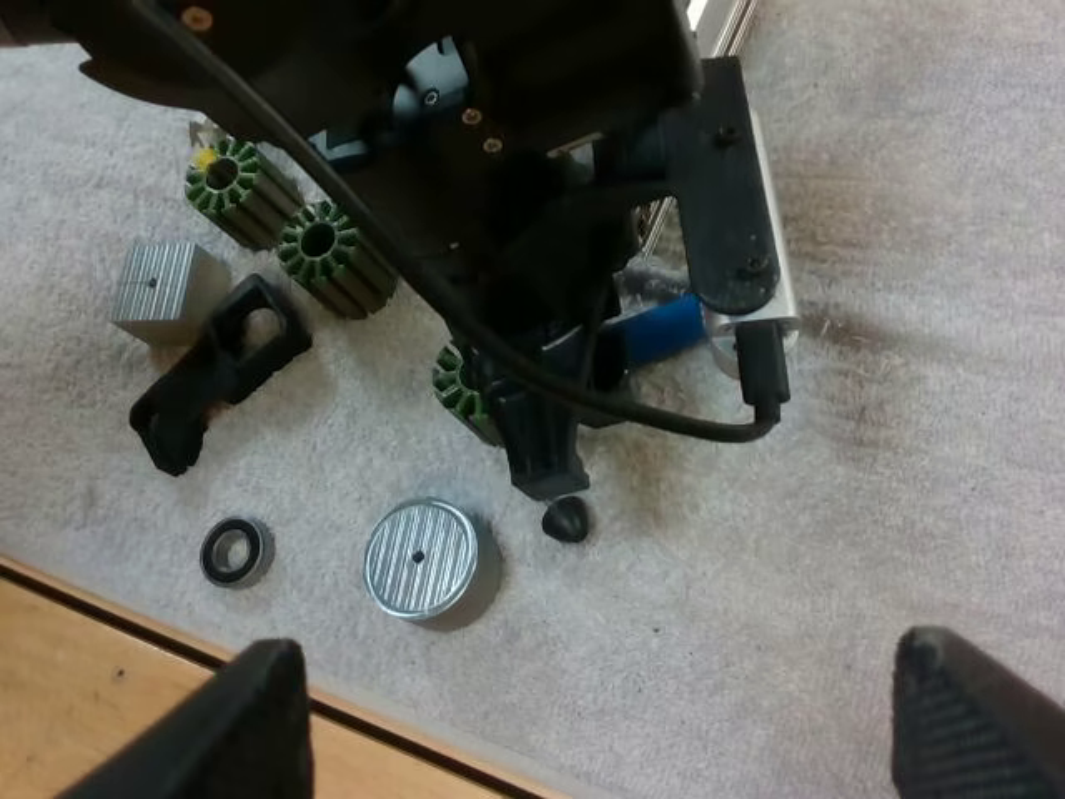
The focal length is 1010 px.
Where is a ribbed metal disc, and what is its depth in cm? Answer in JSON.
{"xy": [420, 566], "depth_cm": 39.5}
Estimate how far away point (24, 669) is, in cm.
46.7
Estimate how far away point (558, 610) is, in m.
0.402
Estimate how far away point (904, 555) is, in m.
0.371
